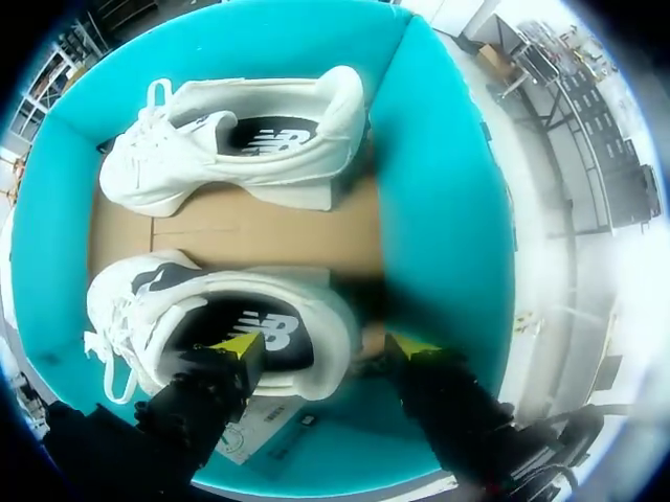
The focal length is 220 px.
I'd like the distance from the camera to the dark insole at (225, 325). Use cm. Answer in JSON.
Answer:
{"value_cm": 15.4}
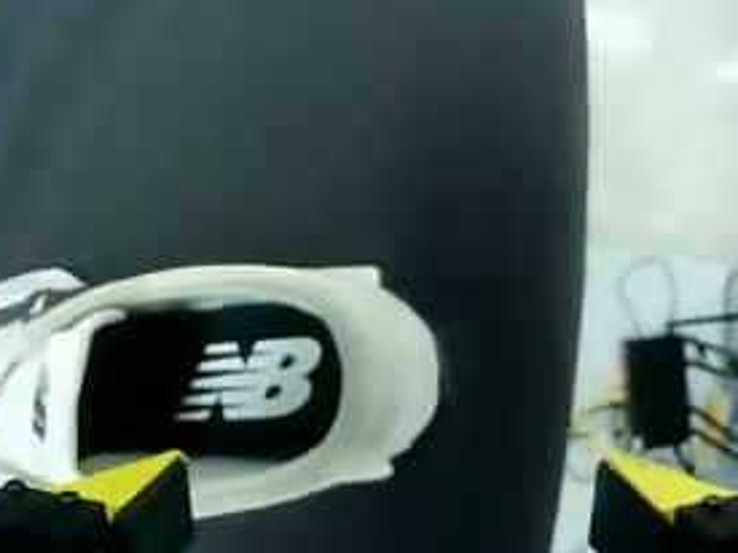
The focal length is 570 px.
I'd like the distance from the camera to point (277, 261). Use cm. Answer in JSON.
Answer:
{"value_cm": 25.6}
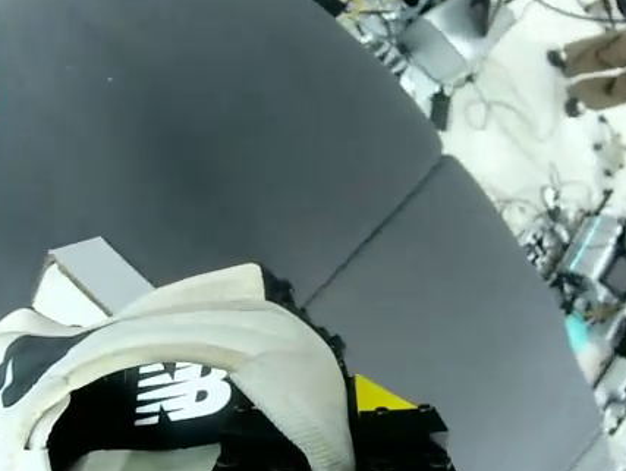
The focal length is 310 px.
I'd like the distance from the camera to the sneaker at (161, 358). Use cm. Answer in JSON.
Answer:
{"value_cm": 8.0}
